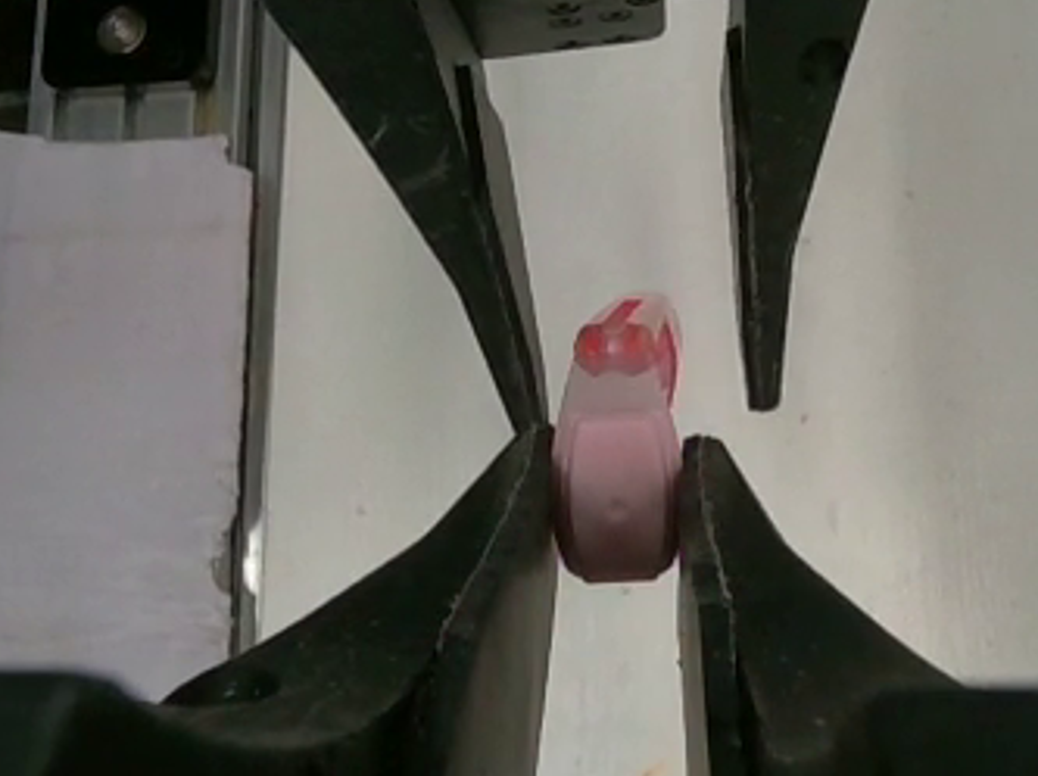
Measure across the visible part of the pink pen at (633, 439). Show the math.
Physical size ≈ 1.3 cm
Edge pixels: (556, 439), (677, 439)
Size in pixels = 677 - 556 = 121 px
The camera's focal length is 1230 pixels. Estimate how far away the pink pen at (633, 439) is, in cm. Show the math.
Depth = focal length * physical size / size in pixels = 1230 * 1.3 / 121 = 13.2 cm
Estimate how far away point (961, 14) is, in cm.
47.8
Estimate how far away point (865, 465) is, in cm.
44.4
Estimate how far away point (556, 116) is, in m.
0.479
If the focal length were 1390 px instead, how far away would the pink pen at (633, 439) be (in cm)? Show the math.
Depth = focal length * physical size / size in pixels = 1390 * 1.3 / 121 = 14.9 cm
